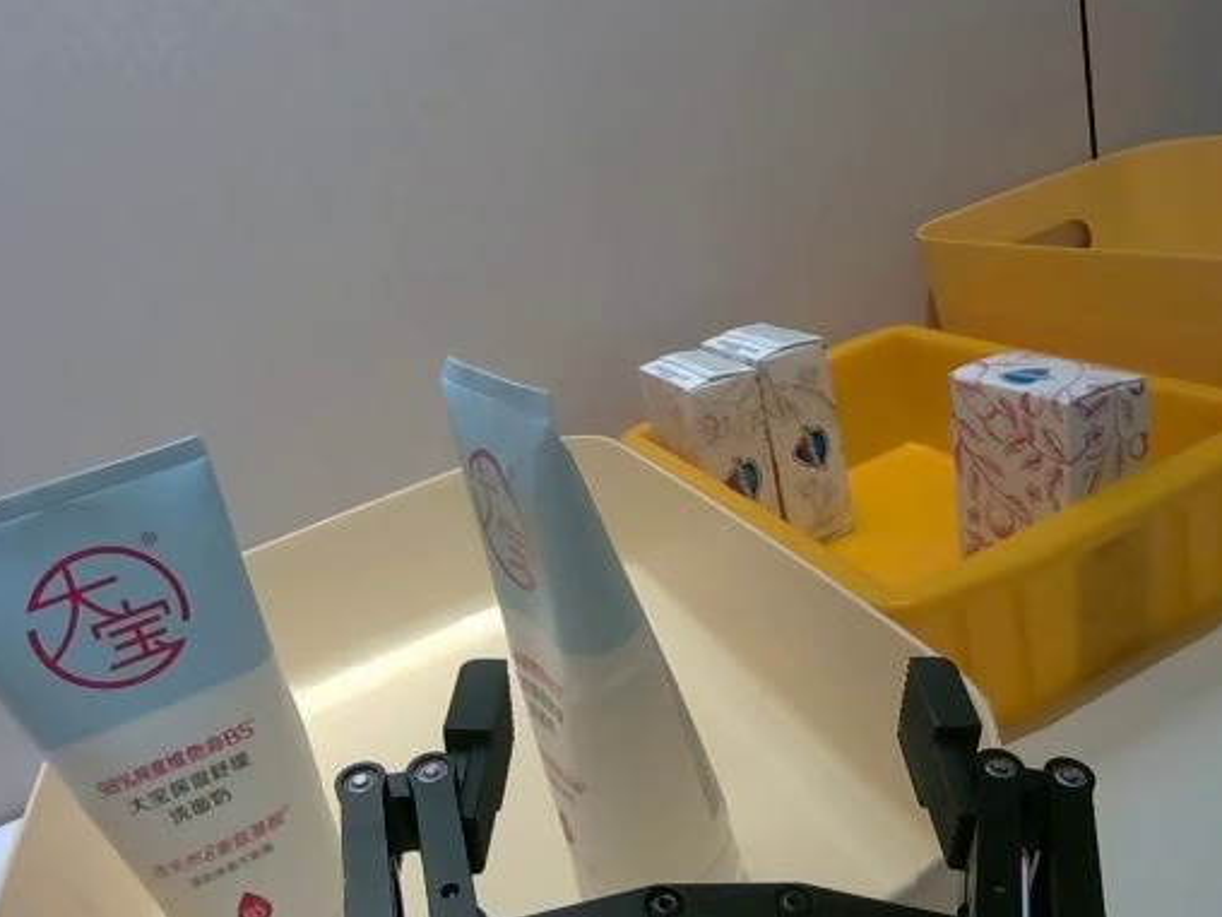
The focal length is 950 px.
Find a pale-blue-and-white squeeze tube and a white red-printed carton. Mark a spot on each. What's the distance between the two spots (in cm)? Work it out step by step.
Pale-blue-and-white squeeze tube: pixel (626, 766), depth ≈ 23.9 cm
White red-printed carton: pixel (1050, 429), depth ≈ 31.0 cm
Offset across the image ≈ 16.3 cm
Depth offset = 31.0 - 23.9 = 7.1 cm
Total distance = √(offset across the image² + depth offset²) = √(16.3² + 7.1²) = 17.8 cm
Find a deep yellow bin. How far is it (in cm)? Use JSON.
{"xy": [1220, 294], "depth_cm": 35.4}
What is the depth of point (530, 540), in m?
0.22
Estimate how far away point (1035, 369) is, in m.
0.33
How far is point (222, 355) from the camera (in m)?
0.42
